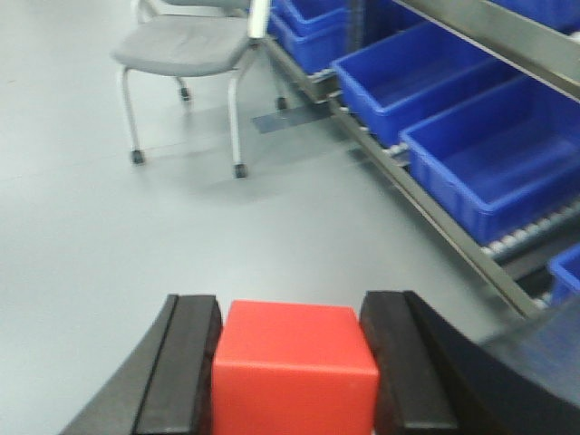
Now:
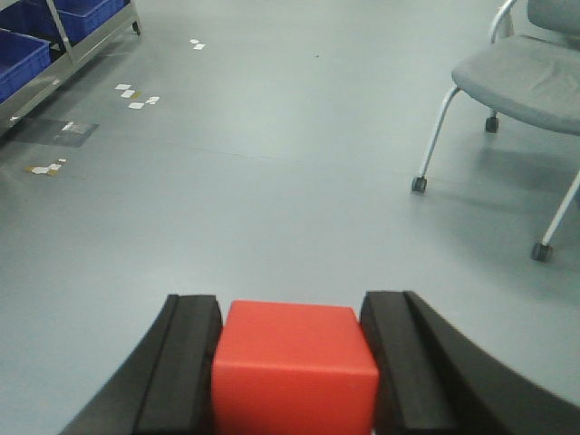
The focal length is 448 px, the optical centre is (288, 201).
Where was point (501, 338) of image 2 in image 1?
hidden
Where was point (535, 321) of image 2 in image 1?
[457, 294]
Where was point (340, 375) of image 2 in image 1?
moved
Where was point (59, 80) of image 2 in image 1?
out of view
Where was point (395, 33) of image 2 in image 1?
hidden
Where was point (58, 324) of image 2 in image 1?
out of view
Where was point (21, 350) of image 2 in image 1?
out of view
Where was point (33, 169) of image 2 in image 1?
out of view
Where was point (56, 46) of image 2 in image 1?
out of view
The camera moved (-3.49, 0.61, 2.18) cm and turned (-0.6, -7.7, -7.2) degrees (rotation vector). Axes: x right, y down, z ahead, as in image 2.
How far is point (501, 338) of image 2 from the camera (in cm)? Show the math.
In image 1: hidden, so can't triangulate
Estimated depth: about 114.1 cm
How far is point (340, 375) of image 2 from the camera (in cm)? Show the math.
In image 1: it moved, so can't triangulate
Estimated depth: about 9.6 cm
